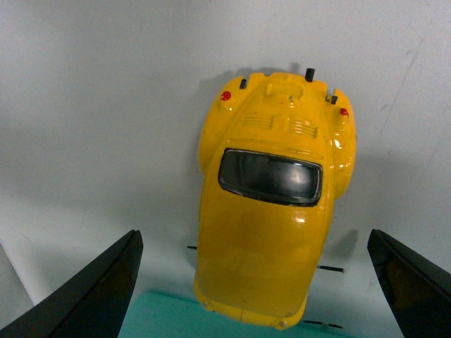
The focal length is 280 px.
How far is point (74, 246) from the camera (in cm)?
16.4
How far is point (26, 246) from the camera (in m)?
0.176
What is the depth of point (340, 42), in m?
0.084
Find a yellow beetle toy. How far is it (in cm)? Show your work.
Location: (270, 210)
Edges: (203, 185), (332, 210)
Span in pixels = √((332 - 203)² + (210 - 185)²) = 131 px
Physical span ≈ 3.7 cm
Distance from the camera = focal length · physical span / span in pixels = 280 · 3.7 / 131 = 7.9 cm
